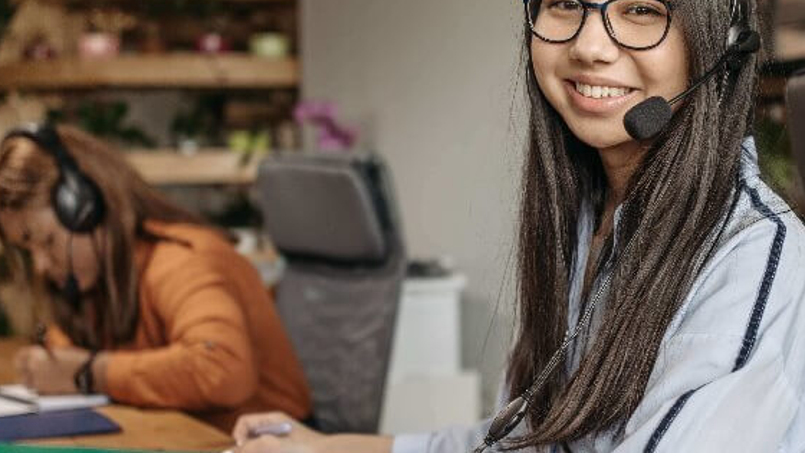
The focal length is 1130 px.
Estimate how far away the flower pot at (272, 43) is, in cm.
463.3
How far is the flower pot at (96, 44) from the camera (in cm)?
447.7
